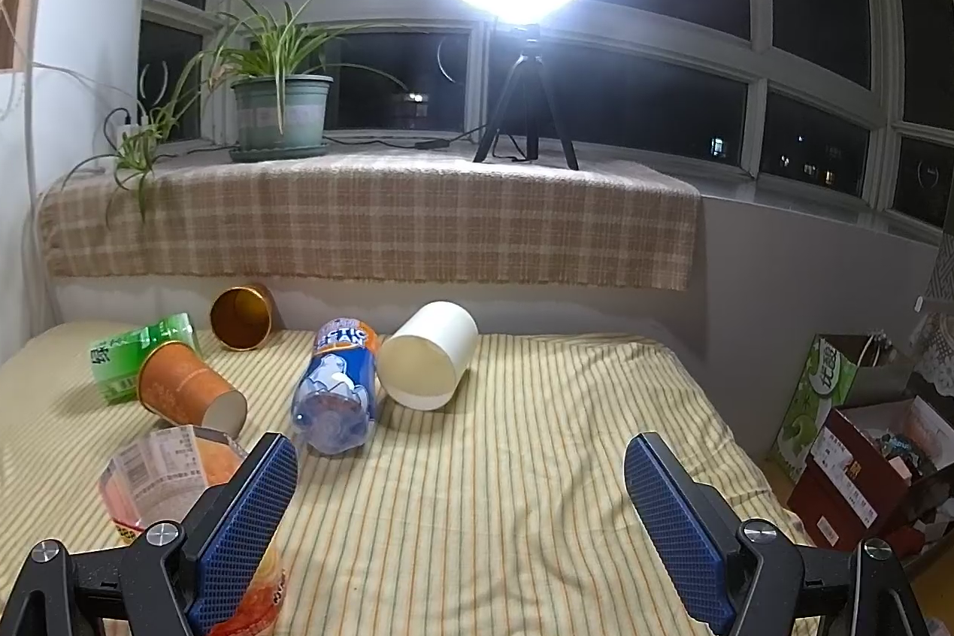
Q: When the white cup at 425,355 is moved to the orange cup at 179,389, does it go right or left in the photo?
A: left
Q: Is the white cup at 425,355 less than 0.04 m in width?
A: no
